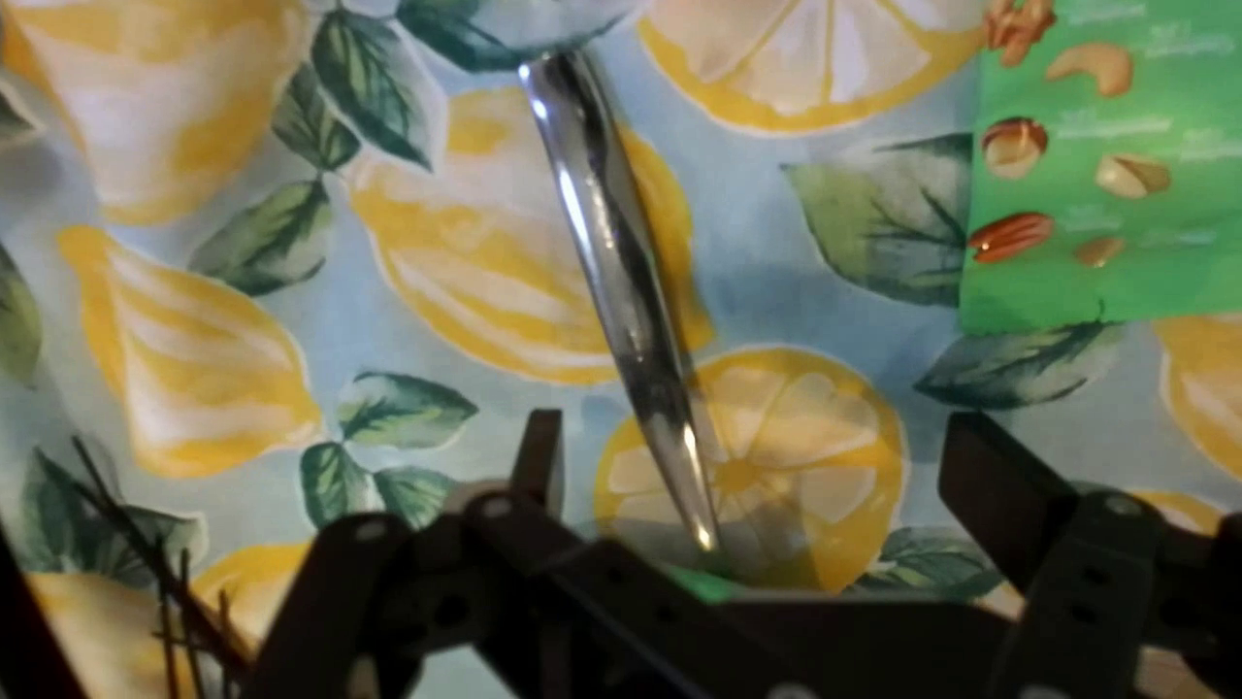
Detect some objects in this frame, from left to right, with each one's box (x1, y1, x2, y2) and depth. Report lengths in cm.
silver metal knife: [518, 51, 725, 569], 15.3 cm
green nut package: [961, 0, 1242, 334], 13.1 cm

